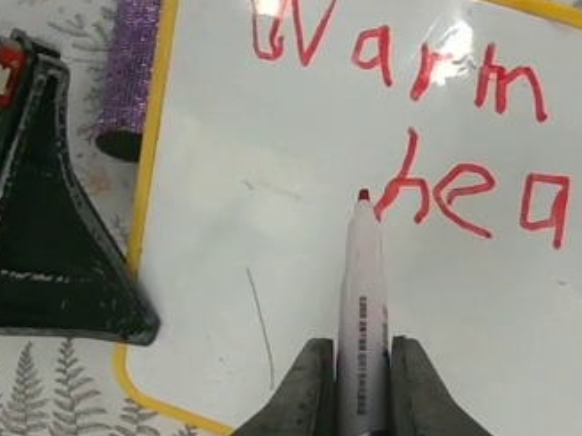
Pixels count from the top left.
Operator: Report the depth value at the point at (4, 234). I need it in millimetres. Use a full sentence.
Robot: The distance from the camera to the point at (4, 234) is 286 mm.
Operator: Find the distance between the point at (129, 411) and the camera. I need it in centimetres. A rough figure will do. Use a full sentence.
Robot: The point at (129, 411) lies at roughly 37 cm from the camera.
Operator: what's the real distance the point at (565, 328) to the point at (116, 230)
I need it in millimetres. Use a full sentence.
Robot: The Euclidean distance from the point at (565, 328) to the point at (116, 230) measures 235 mm.
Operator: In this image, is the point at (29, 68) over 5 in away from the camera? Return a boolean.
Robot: True
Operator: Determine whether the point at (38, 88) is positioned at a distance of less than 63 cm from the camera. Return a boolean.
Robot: True
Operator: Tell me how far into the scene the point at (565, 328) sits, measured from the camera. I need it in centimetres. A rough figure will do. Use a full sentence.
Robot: The z-distance from the camera to the point at (565, 328) is 28 cm.
